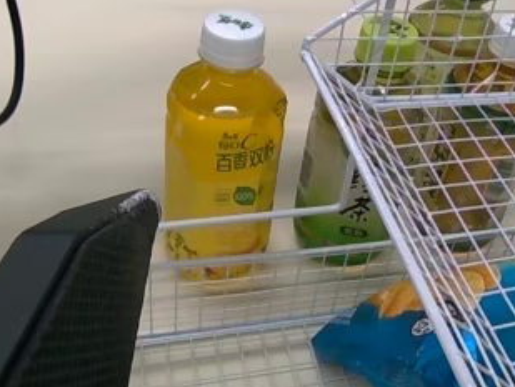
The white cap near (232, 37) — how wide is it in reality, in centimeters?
Just about 2.8 centimeters.

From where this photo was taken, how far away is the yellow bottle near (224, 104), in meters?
Roughly 0.301 meters.

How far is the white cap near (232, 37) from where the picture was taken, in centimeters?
It's 28.5 centimeters away.

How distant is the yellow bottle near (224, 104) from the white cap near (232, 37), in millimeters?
I'd say 33 millimeters.

